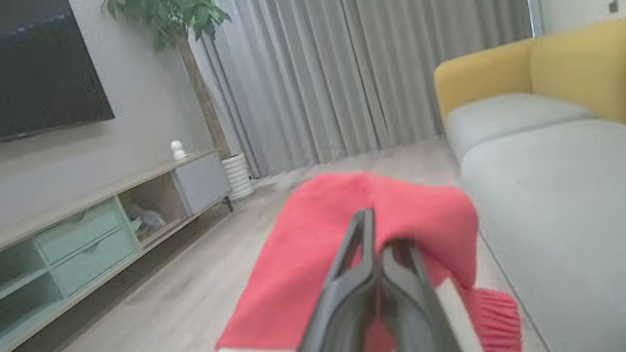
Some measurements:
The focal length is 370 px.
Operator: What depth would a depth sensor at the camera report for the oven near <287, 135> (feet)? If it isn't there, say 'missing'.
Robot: missing
Operator: Locate a low TV cabinet with one point. If it isn't there, say 'missing'.
Robot: <40, 258>
